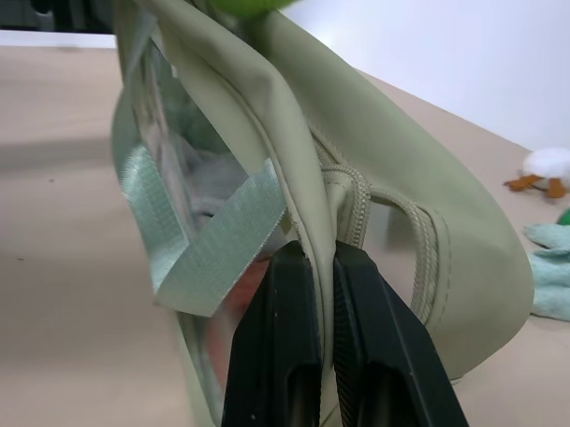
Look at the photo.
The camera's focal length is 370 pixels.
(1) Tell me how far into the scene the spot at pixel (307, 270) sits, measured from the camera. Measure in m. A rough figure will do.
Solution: The camera is 0.08 m from the spot at pixel (307, 270).
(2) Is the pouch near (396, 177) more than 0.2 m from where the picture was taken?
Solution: No.
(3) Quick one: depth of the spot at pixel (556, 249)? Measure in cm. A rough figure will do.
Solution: Its depth is about 35 cm.
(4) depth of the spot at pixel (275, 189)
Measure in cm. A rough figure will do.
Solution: Around 9 cm.
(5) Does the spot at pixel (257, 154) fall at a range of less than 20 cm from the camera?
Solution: Yes.
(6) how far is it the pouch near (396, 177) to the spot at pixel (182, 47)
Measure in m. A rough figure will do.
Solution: Looks like 0.08 m.
